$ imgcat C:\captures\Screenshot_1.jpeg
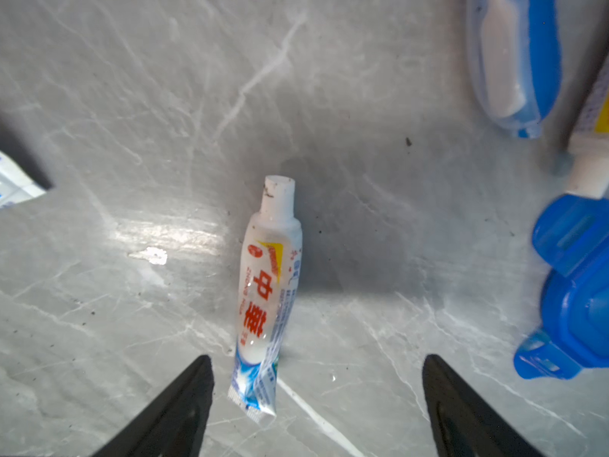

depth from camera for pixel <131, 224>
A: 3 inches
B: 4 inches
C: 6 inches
B: 4 inches
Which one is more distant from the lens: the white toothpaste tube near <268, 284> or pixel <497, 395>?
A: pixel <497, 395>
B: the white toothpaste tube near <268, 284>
A: pixel <497, 395>
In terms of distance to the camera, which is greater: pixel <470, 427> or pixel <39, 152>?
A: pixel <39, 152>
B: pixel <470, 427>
A: pixel <39, 152>
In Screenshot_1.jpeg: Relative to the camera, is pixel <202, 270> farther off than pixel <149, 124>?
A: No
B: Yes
B: Yes
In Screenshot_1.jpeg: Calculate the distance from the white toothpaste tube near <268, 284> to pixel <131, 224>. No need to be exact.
2 inches
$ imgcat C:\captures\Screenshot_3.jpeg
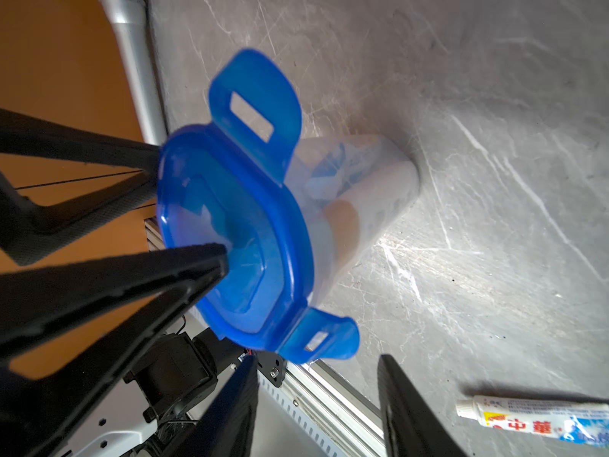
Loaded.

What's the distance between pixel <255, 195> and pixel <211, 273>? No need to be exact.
1 inch
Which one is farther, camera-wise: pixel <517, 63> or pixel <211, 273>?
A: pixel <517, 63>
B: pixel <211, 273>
A: pixel <517, 63>
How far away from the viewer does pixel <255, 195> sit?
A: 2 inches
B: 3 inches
B: 3 inches
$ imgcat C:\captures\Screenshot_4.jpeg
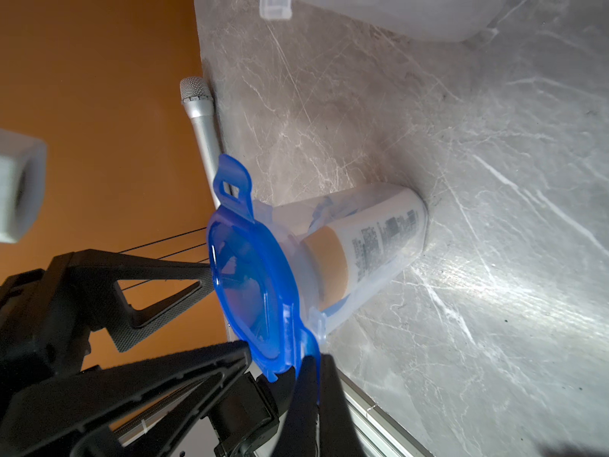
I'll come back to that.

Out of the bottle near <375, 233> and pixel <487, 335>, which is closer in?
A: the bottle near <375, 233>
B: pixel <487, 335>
A: the bottle near <375, 233>
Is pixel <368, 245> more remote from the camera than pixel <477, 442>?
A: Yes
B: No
B: No
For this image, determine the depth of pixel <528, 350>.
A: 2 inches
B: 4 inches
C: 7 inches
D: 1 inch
C: 7 inches
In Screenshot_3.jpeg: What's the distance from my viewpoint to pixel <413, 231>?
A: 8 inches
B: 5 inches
A: 8 inches
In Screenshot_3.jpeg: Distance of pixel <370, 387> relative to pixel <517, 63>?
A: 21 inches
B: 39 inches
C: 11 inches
C: 11 inches
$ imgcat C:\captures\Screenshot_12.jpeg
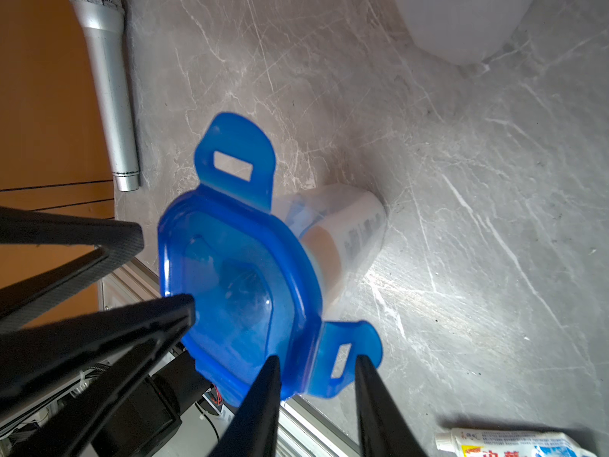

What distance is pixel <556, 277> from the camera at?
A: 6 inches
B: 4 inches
A: 6 inches
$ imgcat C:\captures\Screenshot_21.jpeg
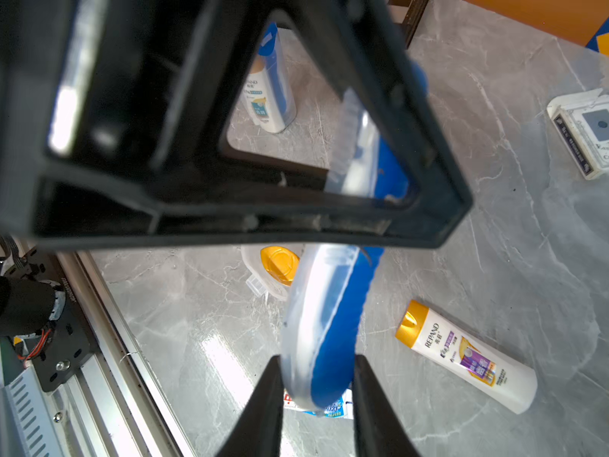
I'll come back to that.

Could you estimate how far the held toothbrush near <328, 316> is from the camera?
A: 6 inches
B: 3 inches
B: 3 inches
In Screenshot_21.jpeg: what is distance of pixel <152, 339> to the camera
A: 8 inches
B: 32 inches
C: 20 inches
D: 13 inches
D: 13 inches
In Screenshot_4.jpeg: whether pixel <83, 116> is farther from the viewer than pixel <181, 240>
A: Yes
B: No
B: No
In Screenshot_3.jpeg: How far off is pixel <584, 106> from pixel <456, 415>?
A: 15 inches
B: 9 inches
B: 9 inches
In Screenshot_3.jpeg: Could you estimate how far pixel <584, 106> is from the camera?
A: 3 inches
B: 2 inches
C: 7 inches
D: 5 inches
D: 5 inches
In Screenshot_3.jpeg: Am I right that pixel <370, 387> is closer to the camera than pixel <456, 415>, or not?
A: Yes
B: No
B: No
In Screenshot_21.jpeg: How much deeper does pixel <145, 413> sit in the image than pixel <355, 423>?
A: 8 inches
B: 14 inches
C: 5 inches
A: 8 inches
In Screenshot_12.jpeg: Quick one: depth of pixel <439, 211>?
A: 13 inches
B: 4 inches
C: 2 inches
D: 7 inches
D: 7 inches
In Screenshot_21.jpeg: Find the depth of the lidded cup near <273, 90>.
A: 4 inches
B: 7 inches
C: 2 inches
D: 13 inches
D: 13 inches
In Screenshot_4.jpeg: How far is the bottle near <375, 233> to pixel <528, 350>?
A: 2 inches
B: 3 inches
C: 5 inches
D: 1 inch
C: 5 inches
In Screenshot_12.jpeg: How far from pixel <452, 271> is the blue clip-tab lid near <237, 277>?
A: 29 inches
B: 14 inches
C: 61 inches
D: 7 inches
D: 7 inches
